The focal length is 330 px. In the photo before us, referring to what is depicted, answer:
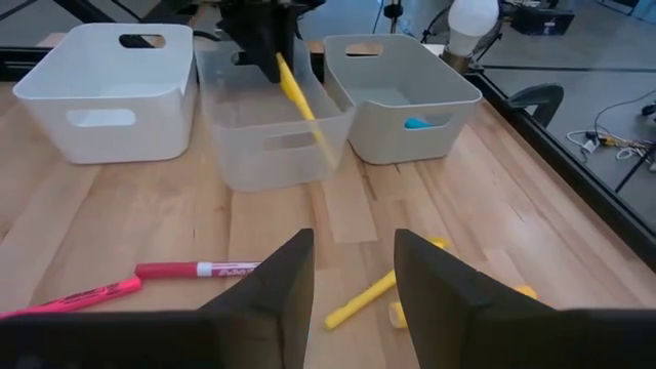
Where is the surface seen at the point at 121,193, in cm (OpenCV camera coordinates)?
(-19.9, 0.6, 32.3)

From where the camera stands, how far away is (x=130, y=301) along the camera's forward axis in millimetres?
246

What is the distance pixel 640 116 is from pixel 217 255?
3.129 m

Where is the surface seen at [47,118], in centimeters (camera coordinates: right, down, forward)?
(-25.1, -6.2, 29.9)

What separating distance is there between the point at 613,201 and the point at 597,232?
41mm

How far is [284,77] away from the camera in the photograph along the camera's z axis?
35.1 centimetres

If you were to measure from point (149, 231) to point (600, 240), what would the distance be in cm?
43.3

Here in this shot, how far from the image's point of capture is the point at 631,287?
0.959ft

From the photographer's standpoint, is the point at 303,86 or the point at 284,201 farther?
the point at 303,86

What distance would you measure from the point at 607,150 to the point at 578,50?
182.7 centimetres

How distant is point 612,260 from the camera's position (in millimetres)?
312

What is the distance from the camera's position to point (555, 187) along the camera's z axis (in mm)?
385

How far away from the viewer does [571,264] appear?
0.305 metres

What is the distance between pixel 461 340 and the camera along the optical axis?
6.5 cm

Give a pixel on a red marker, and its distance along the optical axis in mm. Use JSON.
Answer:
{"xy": [195, 270], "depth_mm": 260}

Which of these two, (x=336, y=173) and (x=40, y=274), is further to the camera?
(x=336, y=173)

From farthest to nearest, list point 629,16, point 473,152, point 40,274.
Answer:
point 629,16
point 473,152
point 40,274

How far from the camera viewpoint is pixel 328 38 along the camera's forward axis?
1.522 feet

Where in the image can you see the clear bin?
(269, 144)
